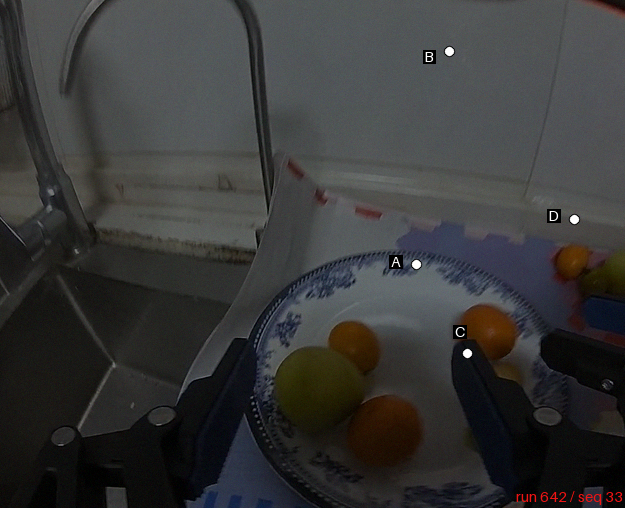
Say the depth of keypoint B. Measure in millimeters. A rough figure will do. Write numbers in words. two hundred forty-nine millimetres
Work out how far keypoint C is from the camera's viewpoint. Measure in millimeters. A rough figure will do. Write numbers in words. one hundred two millimetres
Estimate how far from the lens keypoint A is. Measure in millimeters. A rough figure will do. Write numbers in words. two hundred ninety-six millimetres
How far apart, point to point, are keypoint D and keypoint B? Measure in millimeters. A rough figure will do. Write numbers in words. two hundred five millimetres
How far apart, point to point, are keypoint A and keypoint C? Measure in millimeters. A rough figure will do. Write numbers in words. one hundred ninety-nine millimetres
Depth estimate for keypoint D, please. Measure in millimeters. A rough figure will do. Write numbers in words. two hundred ninety-three millimetres
